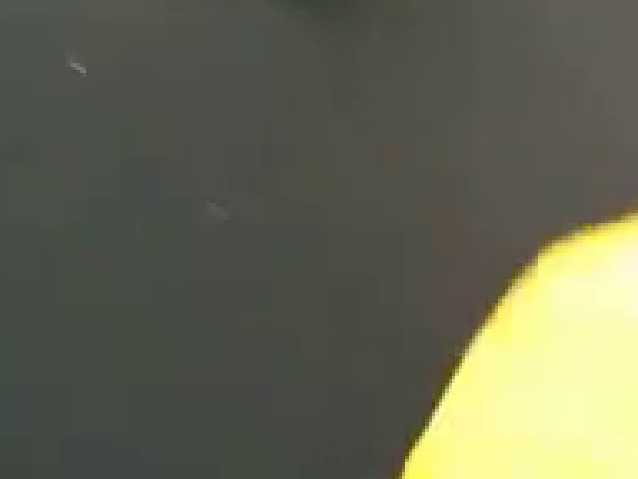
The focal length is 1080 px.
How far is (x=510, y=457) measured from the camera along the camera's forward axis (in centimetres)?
9.8

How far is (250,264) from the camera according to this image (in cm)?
15.7

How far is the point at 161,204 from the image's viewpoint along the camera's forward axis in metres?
0.164

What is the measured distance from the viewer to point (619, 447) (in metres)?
0.090

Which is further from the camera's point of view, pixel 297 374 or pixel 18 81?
pixel 18 81

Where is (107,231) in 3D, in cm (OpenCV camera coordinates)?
(-2.9, -0.1, 16.7)

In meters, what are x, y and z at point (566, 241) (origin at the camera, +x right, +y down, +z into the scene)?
(0.033, 0.000, 0.139)

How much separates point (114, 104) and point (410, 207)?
48mm

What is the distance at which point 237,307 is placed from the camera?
156 millimetres

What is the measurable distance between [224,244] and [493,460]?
6.9 cm

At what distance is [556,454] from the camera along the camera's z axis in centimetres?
9.4

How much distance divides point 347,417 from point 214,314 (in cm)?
2.5

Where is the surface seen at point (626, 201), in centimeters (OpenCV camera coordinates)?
(4.0, -0.5, 13.7)

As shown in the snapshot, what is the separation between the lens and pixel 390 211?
0.150 m

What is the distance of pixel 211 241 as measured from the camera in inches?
6.29

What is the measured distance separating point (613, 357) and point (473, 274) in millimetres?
51

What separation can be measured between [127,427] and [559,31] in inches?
3.20

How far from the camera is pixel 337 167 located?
0.154 meters
